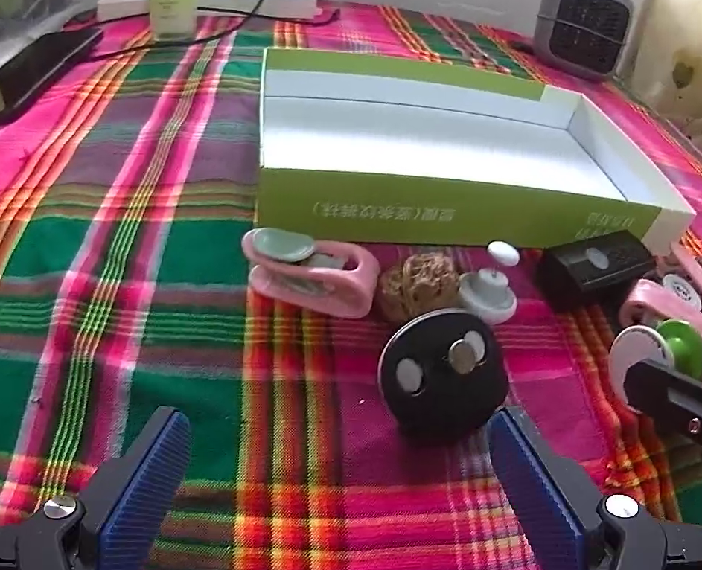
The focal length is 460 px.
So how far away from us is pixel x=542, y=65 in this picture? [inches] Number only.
18.8

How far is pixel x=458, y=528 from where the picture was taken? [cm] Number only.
11.9

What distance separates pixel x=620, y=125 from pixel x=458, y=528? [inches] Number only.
16.7

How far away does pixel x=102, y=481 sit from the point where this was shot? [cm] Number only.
7.6

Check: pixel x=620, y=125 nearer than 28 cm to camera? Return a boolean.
False

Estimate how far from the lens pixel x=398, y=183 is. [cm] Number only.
17.2

